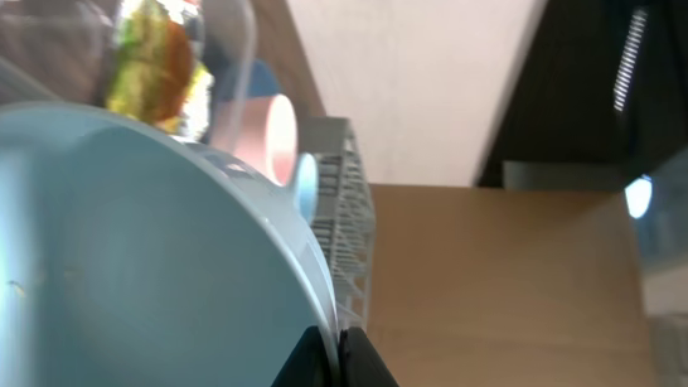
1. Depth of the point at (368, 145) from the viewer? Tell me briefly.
The point at (368, 145) appears at a camera distance of 1.009 m.
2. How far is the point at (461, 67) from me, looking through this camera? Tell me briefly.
From the lens, the point at (461, 67) is about 0.726 m away.
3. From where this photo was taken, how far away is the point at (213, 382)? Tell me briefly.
Looking through the camera, the point at (213, 382) is about 0.134 m away.
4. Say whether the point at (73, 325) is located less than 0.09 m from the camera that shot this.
No
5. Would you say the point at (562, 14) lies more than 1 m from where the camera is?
No
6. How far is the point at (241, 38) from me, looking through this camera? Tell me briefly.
In this image, the depth of the point at (241, 38) is roughly 0.255 m.
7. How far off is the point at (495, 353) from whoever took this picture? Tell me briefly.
Measured from the camera, the point at (495, 353) is 1.034 m away.
